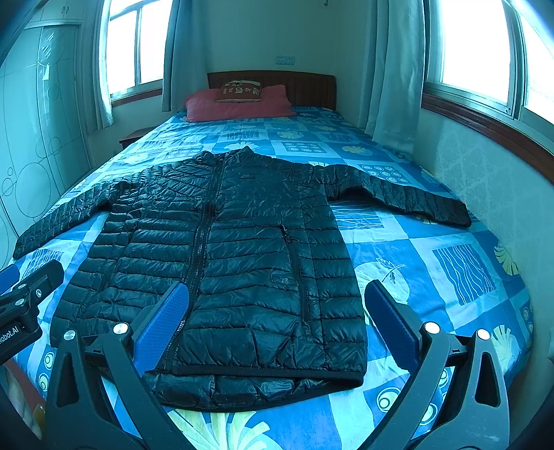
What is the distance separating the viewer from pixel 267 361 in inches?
7.82

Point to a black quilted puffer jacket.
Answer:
(235, 263)

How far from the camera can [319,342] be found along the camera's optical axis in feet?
0.756

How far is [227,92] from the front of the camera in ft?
4.416

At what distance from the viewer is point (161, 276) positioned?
29.2 cm

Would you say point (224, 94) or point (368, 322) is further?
point (224, 94)

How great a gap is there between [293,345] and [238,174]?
18.43 inches

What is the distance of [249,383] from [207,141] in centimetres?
96.2

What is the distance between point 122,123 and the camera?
1593 millimetres

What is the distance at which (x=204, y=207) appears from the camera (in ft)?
1.430

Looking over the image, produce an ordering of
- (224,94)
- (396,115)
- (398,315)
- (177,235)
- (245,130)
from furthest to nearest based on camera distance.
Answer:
(224,94)
(245,130)
(396,115)
(177,235)
(398,315)

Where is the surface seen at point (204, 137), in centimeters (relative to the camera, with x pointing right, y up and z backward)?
(-36.4, 44.3, -96.1)

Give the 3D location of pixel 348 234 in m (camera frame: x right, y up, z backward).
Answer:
(0.143, -0.018, -0.411)

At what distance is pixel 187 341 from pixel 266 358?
91mm

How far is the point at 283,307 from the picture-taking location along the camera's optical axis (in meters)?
0.258

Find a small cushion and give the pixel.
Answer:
(241, 91)

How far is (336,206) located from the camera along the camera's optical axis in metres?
0.485

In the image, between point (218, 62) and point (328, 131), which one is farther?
point (218, 62)

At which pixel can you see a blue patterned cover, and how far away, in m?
[450,269], 0.327 m

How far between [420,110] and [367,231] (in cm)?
72.8
